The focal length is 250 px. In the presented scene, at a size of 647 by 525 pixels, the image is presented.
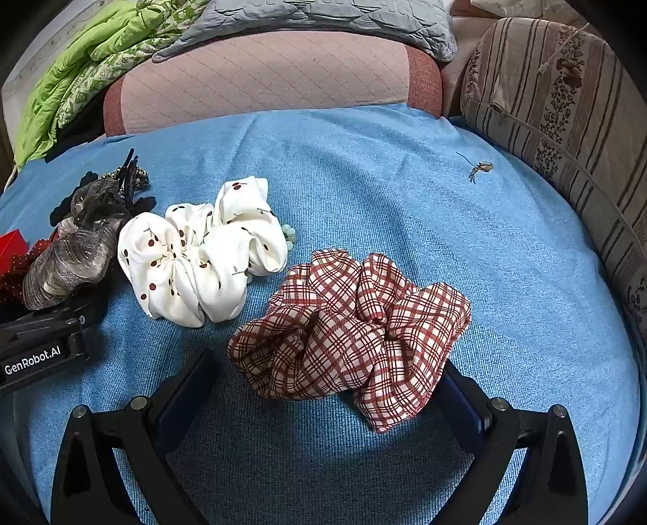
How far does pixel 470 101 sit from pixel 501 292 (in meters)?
0.461

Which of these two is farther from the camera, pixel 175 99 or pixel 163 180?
pixel 175 99

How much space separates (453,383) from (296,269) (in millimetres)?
79

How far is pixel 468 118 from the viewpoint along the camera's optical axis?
367mm

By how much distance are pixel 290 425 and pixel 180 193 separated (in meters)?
0.202

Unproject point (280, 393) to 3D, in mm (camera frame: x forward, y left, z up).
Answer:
(81, 14, -41)

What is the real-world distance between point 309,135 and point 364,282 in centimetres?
24.2

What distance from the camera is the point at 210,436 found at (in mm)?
82

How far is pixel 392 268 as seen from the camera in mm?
101

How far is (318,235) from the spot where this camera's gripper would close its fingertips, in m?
0.069

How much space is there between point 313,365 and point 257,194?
3.12 inches

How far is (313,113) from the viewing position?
334 mm

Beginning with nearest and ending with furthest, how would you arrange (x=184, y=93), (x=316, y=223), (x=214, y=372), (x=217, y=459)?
1. (x=217, y=459)
2. (x=214, y=372)
3. (x=316, y=223)
4. (x=184, y=93)

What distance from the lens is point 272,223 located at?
0.106m

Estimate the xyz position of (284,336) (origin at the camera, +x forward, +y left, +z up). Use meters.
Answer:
(0.088, 0.013, -0.021)

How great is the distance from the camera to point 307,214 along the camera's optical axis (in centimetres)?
16.9

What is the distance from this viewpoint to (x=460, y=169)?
0.238 m

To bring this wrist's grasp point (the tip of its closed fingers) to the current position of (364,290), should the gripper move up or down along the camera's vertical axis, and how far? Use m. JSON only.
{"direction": "up", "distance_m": 0.032}

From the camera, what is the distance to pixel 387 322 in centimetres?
9.4

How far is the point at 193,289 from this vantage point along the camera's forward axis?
10.1 cm

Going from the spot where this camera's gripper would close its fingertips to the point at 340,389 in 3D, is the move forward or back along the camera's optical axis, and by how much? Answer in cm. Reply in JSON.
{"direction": "back", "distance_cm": 4.2}

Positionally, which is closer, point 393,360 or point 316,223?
point 393,360

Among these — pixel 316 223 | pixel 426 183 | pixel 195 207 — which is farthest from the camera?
pixel 426 183

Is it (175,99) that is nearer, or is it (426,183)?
(426,183)

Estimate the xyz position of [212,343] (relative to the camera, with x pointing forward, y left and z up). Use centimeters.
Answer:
(11.0, 5.2, -3.2)

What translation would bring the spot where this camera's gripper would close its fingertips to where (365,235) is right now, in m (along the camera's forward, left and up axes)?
(0.027, -0.028, 0.064)

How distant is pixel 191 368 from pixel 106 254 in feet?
0.248
